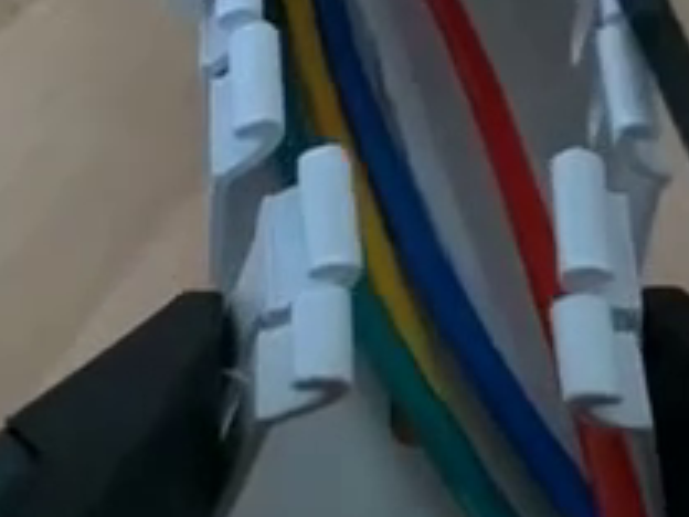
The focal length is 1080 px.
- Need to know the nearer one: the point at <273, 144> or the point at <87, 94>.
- The point at <273, 144>.
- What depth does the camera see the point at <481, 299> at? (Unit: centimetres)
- 10.8 centimeters.
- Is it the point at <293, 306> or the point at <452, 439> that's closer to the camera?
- The point at <293, 306>.
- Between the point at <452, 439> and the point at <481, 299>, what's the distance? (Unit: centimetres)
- 1.4 centimeters.
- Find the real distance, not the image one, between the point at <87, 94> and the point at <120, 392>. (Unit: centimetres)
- 7.9 centimeters.
